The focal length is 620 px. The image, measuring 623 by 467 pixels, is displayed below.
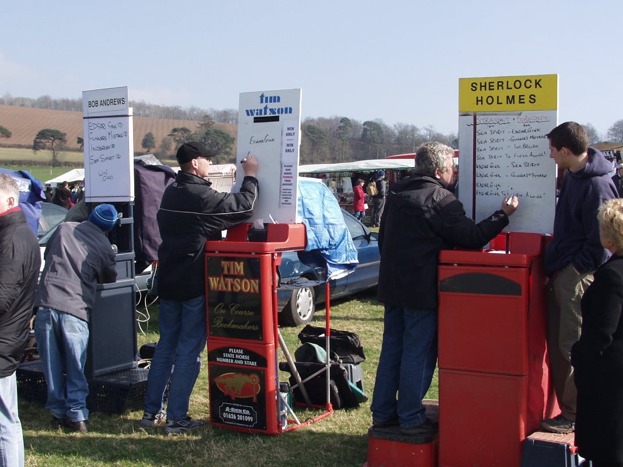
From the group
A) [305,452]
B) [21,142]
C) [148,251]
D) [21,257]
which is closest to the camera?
[21,257]

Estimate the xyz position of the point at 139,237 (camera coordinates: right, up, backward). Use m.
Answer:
(-1.89, -0.05, -6.82)

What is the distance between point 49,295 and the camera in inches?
183

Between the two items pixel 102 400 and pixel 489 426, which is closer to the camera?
pixel 489 426

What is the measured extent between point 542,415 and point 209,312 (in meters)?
2.35

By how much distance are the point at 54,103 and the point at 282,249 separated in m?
66.0

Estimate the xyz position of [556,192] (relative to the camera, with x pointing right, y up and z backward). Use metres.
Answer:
(1.52, 0.26, -3.90)

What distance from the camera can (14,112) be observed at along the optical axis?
58.7 meters

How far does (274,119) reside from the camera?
465 cm

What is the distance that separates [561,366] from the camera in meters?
3.65

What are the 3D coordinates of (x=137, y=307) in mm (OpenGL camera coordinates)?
(-2609, -1107, -9299)

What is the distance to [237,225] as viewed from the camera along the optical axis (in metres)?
4.74

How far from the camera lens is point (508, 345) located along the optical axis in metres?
3.55

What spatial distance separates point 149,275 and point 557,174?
557cm

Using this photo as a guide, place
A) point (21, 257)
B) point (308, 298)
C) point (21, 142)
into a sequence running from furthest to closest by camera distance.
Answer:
point (21, 142), point (308, 298), point (21, 257)

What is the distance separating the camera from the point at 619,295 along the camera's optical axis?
2957mm

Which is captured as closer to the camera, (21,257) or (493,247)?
(21,257)

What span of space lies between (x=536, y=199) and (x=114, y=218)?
125 inches

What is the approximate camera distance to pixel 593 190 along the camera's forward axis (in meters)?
3.47

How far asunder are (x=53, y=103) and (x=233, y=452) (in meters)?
66.2

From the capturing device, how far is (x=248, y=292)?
14.4ft

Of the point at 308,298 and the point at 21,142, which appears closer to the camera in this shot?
the point at 308,298

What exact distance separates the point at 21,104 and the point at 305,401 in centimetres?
6449
